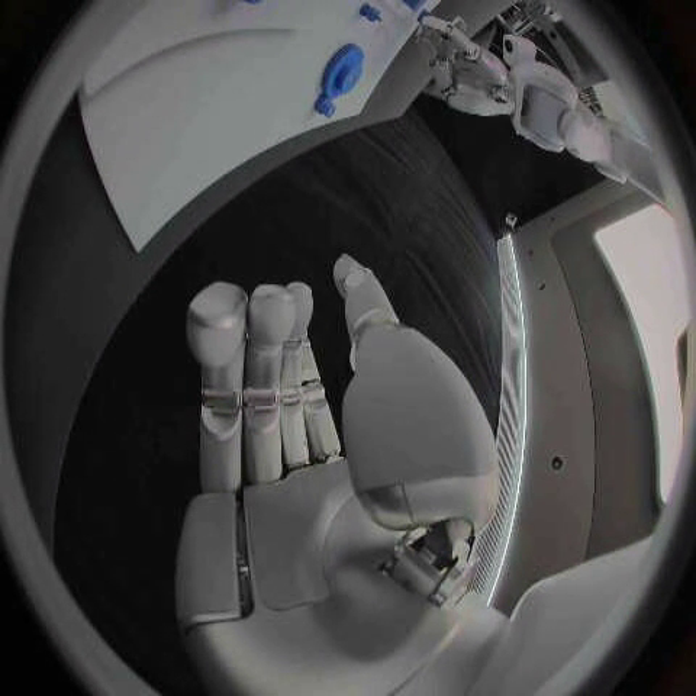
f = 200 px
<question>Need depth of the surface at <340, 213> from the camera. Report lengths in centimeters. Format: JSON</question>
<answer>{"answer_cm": 72.1}</answer>
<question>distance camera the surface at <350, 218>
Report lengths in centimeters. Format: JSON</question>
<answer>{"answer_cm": 74.3}</answer>
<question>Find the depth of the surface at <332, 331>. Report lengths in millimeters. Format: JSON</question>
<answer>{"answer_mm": 621}</answer>
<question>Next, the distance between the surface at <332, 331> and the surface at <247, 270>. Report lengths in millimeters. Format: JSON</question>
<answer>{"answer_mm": 301}</answer>
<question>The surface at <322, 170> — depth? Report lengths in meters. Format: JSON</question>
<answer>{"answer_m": 0.716}</answer>
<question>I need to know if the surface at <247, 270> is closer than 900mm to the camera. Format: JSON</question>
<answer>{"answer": true}</answer>
